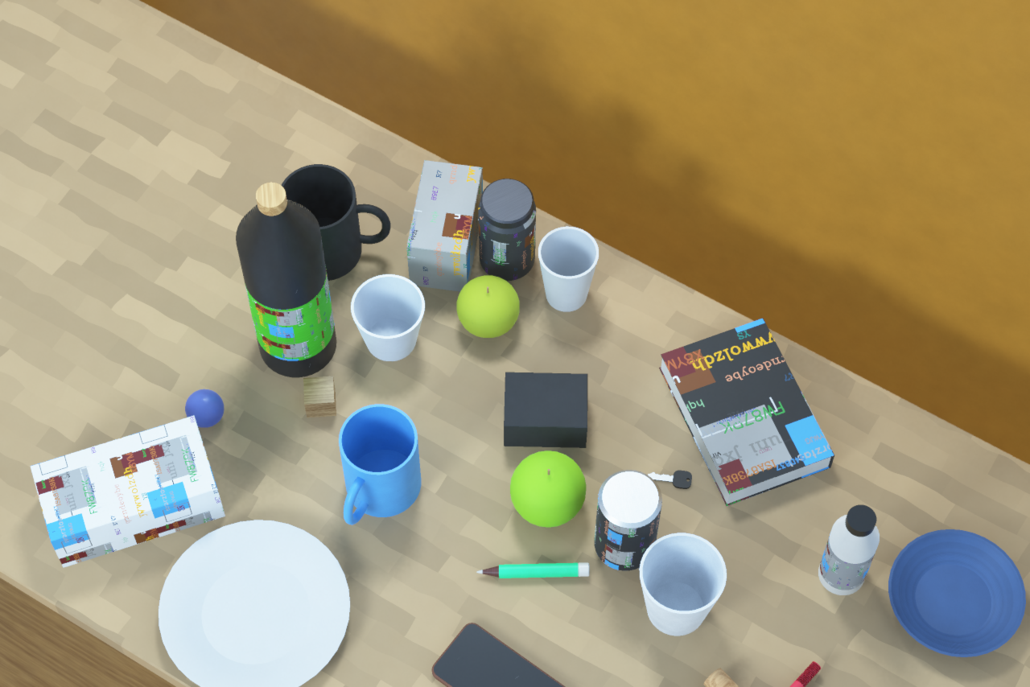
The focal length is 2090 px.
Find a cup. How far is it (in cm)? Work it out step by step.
Pixel: (567, 266)
Endpoints: (568, 227), (568, 311)
Size in pixels = 311 - 227 = 84 px
True size ≈ 9.9 cm
Distance = focal length * true size / size in pixels = 2090 * 9.9 / 84 = 246.3 cm
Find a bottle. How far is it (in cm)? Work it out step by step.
Pixel: (286, 284)
Endpoints: (246, 286), (326, 273)
Size in pixels = sqrt((326 - 246)^2 + (286 - 273)^2) = 81 px
True size ≈ 8.5 cm
Distance = focal length * true size / size in pixels = 2090 * 8.5 / 81 = 219.3 cm
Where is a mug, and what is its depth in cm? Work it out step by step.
Pixel: (379, 450)
Endpoints: (376, 405), (383, 516)
Size in pixels = sqrt((383 - 376)^2 + (516 - 405)^2) = 111 px
True size ≈ 12.5 cm
Distance = focal length * true size / size in pixels = 2090 * 12.5 / 111 = 235.4 cm
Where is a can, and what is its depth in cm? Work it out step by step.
Pixel: (627, 519)
Endpoints: (597, 517), (658, 523)
Size in pixels = sqrt((658 - 597)^2 + (523 - 517)^2) = 61 px
True size ≈ 6.4 cm
Distance = focal length * true size / size in pixels = 2090 * 6.4 / 61 = 219.3 cm
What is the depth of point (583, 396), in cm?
228.6
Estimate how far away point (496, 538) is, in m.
2.260
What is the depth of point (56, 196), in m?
2.468
